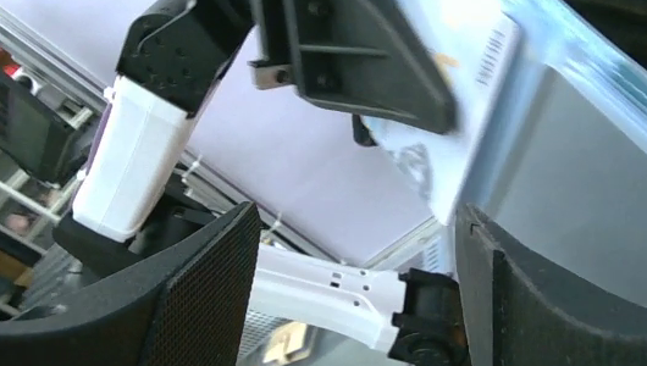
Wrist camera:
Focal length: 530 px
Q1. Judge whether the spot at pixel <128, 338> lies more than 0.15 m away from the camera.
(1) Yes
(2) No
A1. (2) No

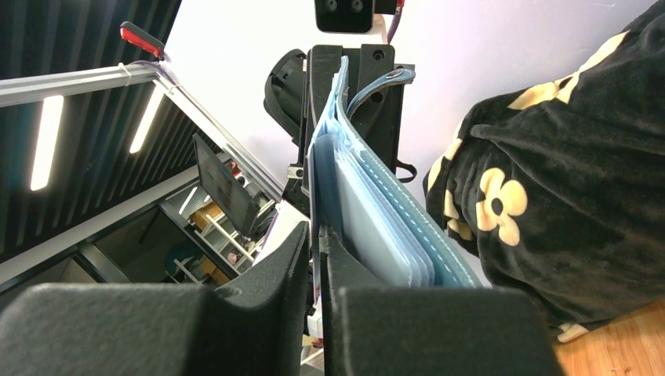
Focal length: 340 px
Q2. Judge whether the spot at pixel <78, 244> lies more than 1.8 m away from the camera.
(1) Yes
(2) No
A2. (1) Yes

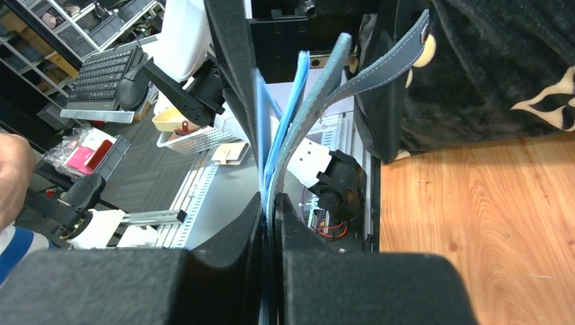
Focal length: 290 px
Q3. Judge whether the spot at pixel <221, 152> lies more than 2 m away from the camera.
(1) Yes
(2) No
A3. (2) No

